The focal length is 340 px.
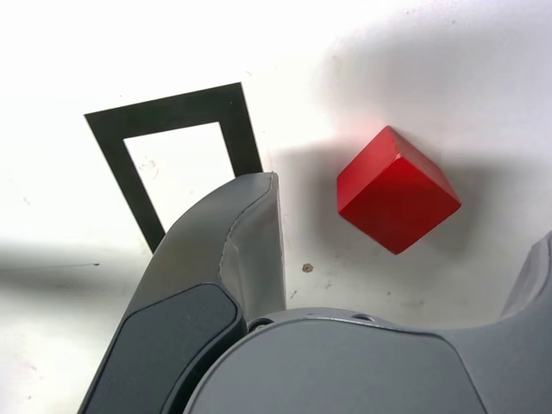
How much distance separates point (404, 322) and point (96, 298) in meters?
0.25

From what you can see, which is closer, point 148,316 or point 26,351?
point 148,316

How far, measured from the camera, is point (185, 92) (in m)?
0.18

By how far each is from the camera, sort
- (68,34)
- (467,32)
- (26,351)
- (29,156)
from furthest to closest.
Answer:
(26,351) → (29,156) → (68,34) → (467,32)

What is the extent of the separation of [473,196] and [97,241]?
0.833 feet

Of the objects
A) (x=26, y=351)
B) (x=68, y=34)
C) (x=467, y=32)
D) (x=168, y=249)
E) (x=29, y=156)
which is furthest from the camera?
(x=26, y=351)

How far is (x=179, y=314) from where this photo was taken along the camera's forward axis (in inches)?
2.73

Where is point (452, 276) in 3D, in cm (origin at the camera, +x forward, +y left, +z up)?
(22.2, -11.9, -4.6)

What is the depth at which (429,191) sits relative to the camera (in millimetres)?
149

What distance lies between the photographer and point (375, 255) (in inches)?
8.71

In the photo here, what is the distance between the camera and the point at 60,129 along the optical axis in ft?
0.67

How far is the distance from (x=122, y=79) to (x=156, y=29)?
0.03 m

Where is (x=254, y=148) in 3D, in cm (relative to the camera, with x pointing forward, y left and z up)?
(19.3, 1.1, 3.4)

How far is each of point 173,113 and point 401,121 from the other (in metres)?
0.12

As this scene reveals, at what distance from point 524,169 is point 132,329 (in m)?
0.20

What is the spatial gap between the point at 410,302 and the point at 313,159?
0.426 feet

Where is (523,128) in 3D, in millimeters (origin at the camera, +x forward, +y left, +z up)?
(167, -125, 40)

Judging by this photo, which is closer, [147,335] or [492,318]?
[147,335]

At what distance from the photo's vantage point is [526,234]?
0.20 m

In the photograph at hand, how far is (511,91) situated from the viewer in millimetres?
159

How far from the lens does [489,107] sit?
16.4 cm

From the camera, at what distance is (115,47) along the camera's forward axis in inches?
6.81
